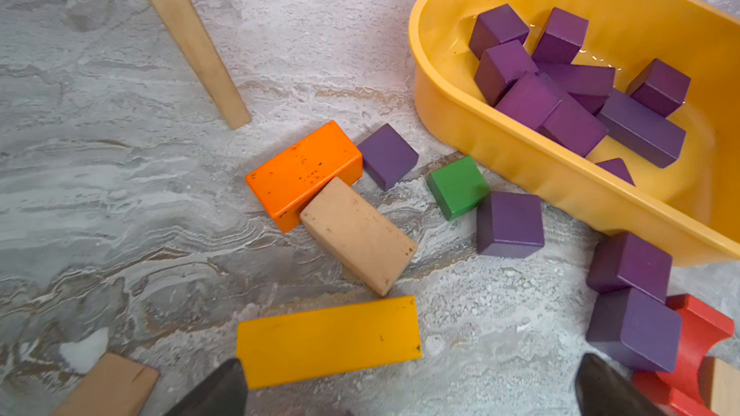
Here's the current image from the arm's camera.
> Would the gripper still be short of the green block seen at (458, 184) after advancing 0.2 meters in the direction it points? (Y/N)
N
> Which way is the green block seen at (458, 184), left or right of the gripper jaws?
right
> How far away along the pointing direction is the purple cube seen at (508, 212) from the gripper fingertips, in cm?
10.1 centimeters
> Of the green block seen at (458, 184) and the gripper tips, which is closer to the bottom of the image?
the gripper tips
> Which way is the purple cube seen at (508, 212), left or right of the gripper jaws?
right
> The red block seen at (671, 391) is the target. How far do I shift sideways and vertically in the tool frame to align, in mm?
right by 129 millimeters and down by 76 millimeters
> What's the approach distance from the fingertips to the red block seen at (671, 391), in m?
0.043 meters
